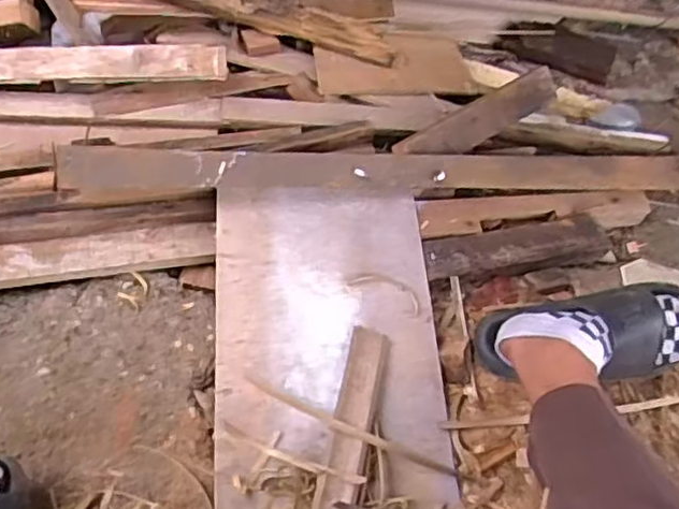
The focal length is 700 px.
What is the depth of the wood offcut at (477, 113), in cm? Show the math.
Opposite edges: (395, 154), (549, 70)
Physical span ≈ 26.6 cm
Span in the image = √((549 − 395)² + (154 − 70)²) = 175 px
Depth = focal length × physical span / span in the image = 700 × 26.6 / 175 = 106.4 cm
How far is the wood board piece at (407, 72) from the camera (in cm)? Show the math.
Opposite edges: (315, 65), (464, 63)
Physical span ≈ 25.9 cm
Span in the image = √((464 − 315)² + (65 − 63)²) = 149 px
Depth = focal length × physical span / span in the image = 700 × 25.9 / 149 = 121.7 cm
